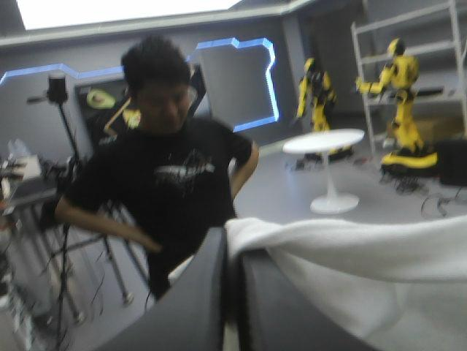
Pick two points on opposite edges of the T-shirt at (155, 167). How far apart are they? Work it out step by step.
Actual size: about 44.5 cm
Endpoints: (109, 144), (233, 208)
Size in pixels = sqrt((233 - 109)^2 + (208 - 144)^2) = 140 px
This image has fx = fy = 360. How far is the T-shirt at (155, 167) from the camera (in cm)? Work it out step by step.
Depth = focal length * actual size / size in pixels = 360 * 44.5 / 140 = 114.4 cm
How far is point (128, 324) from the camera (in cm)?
245.0
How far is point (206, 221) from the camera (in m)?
1.138
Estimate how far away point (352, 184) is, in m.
3.669
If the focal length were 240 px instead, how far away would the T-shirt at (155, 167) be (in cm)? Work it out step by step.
Depth = focal length * actual size / size in pixels = 240 * 44.5 / 140 = 76.3 cm
